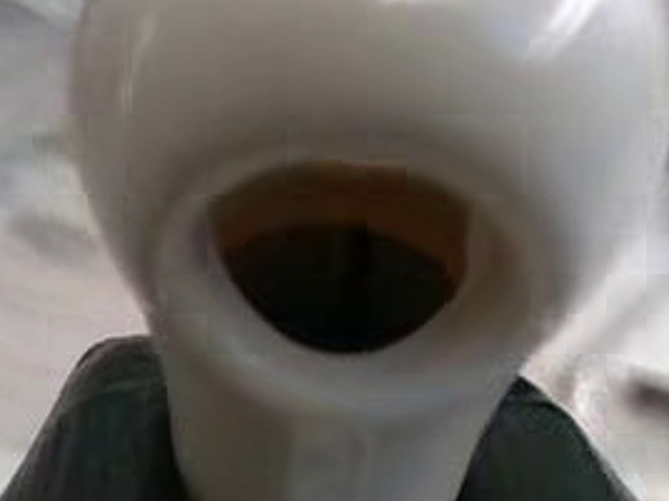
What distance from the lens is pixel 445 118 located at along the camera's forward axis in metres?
0.062

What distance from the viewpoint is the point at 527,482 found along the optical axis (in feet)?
0.245

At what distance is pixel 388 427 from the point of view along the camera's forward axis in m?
0.062

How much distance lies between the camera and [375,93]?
6.1cm

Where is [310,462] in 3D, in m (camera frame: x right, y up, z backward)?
(-0.002, -0.013, -0.063)

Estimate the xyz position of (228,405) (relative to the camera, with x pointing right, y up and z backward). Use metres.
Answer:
(-0.007, -0.010, -0.062)

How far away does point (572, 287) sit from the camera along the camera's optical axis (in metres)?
0.064

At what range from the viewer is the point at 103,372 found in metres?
0.081

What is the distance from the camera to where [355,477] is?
6.5 centimetres

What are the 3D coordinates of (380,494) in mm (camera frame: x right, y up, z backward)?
(3, -16, -66)

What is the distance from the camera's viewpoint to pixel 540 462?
3.00 inches

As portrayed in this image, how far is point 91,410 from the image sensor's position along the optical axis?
0.076 m
